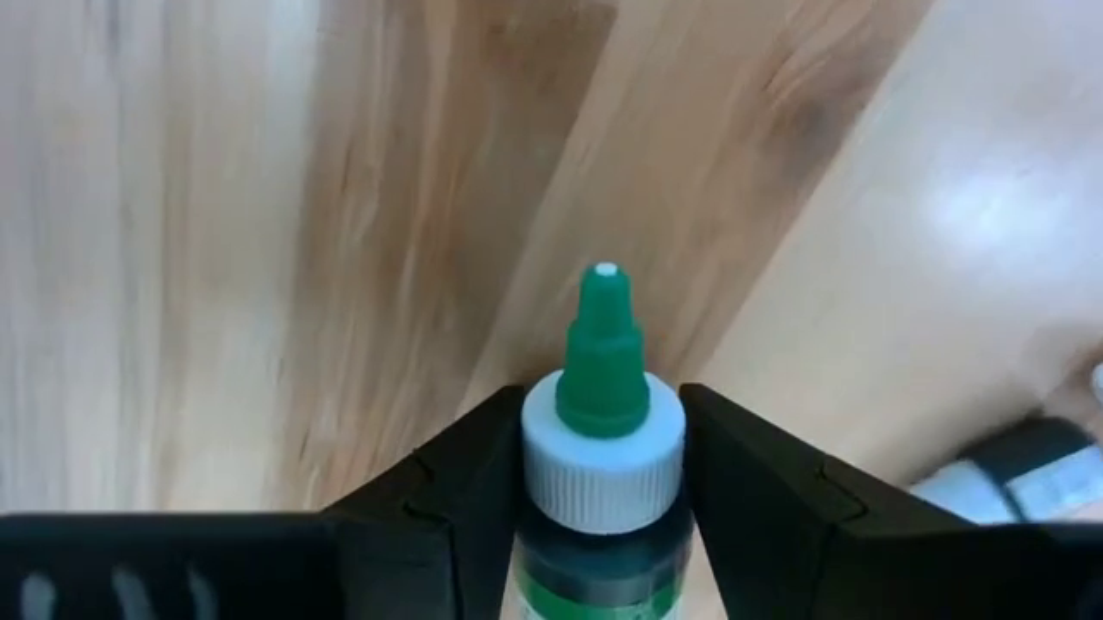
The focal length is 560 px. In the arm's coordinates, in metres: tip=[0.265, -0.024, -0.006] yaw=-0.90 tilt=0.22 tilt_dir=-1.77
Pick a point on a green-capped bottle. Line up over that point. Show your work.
Green-capped bottle: pixel (600, 422)
Going straight down, the gripper lands at: (606, 412)
Offset right in the image ≈ -0.006 m
Offset up in the image ≈ 0.014 m
Image right, in the arm's axes = (cos(yaw), sin(yaw)) = (cos(-0.90), sin(-0.90)) = (0.622, -0.783)
Image up, in the arm's axes = (-sin(yaw), cos(yaw)) = (0.783, 0.622)
Move = offset right * image right + offset up * image up = -0.006 * (0.622, -0.783) + 0.014 * (0.783, 0.622) = (0.007, 0.013) m
New position = tip + move = (0.265, -0.024) + (0.007, 0.013) = (0.272, -0.011) m
Length of the move = sqrt(0.007^2 + 0.013^2) = 0.015 m
Already lined up (within 0.02 m)? 0.015 < 0.02, so yes
